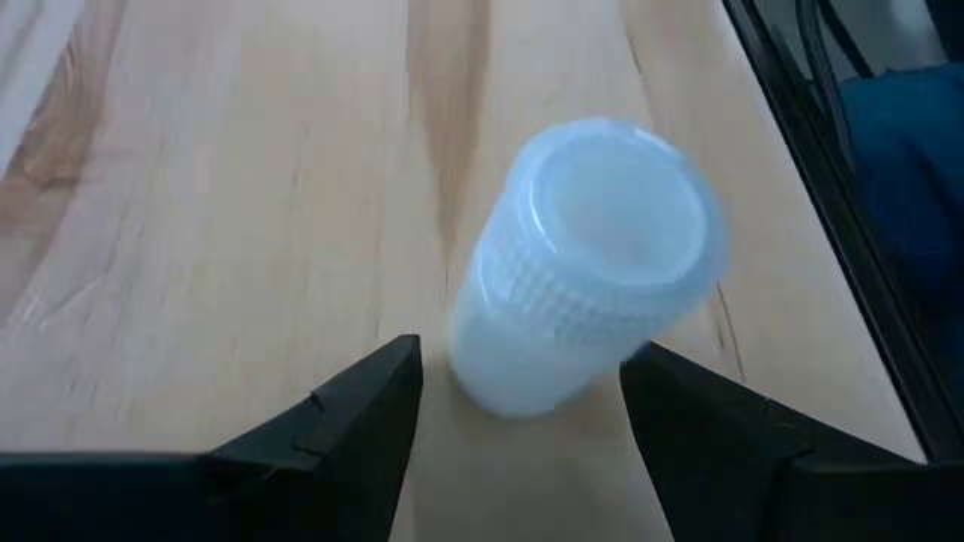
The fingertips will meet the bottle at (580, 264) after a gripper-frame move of 0.1 in right, 1.4 in up and 1.5 in back.
